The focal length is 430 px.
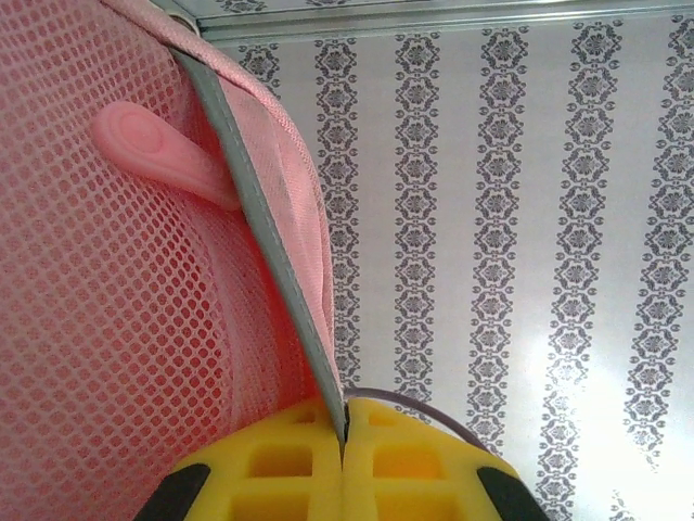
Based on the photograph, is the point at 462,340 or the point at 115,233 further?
the point at 462,340

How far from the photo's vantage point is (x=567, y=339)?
0.740m

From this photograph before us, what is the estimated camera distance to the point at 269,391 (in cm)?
9.5

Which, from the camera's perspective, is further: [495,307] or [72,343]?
[495,307]

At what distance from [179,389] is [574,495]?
3.129 ft

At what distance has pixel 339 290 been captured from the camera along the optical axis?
2.580 ft

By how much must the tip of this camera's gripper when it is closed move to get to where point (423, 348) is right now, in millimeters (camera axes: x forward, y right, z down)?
(691, 153, 122)

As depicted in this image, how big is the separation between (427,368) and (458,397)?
80mm

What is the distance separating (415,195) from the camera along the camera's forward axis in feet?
2.399

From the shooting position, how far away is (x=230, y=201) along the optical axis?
90 millimetres

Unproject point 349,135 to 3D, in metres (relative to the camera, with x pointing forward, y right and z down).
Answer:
(0.729, 0.017, -0.220)

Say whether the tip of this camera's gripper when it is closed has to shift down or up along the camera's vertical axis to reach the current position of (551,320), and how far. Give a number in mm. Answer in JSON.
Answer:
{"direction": "down", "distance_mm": 64}

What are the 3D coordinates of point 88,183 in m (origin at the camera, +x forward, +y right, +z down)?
(0.077, -0.046, -0.015)

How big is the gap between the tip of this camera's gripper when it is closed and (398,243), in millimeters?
671

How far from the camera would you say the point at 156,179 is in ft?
0.272

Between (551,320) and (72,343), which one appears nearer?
(72,343)

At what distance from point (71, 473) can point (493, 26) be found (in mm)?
769

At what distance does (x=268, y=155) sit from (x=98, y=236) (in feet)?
0.117

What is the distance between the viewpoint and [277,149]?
9.1cm

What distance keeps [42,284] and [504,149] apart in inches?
28.51

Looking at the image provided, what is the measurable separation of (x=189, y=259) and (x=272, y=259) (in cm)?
2.1

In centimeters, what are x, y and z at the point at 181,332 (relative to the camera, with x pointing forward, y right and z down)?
(8.7, -3.2, 1.4)

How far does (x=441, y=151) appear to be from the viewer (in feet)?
2.329

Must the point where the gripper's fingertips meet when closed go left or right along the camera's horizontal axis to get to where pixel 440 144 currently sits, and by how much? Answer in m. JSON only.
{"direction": "right", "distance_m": 0.167}

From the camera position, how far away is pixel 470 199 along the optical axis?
71.8cm
